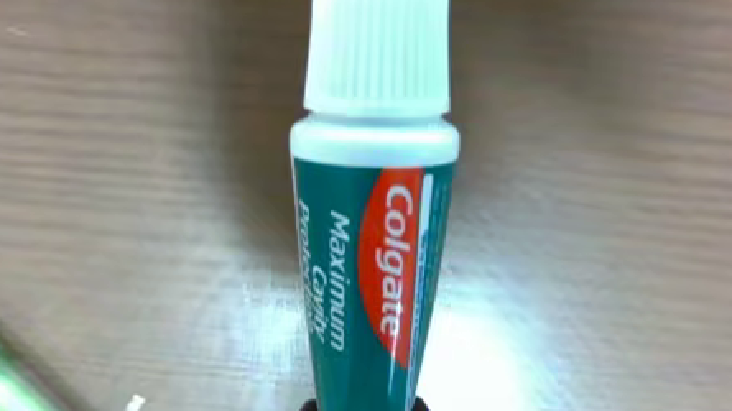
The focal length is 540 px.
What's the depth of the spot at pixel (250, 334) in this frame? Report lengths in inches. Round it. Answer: Approximately 5 in
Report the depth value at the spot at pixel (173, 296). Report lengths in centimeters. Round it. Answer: Approximately 12 cm
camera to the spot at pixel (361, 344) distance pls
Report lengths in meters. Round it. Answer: Approximately 0.07 m
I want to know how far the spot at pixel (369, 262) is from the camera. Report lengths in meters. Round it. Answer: Approximately 0.06 m
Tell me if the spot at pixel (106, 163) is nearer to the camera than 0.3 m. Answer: Yes
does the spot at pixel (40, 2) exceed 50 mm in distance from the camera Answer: Yes
